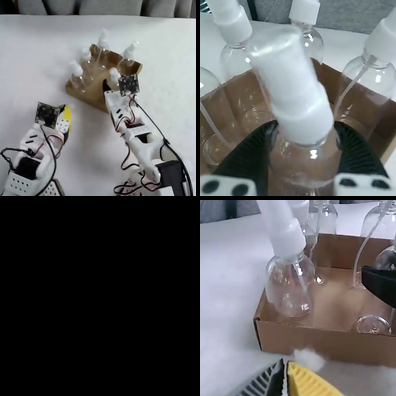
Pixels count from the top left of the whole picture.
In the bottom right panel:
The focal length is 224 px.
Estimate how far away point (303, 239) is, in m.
0.163
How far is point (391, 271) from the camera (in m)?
0.176
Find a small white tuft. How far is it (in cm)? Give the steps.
Pixel: (307, 358)
Edges: (294, 350), (323, 365)
Size in pixels = √((323 - 294)² + (365 - 350)²) = 33 px
Actual size ≈ 3.2 cm
Depth = focal length · actual size / size in pixels = 224 · 3.2 / 33 = 21.7 cm
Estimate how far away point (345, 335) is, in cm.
20.0
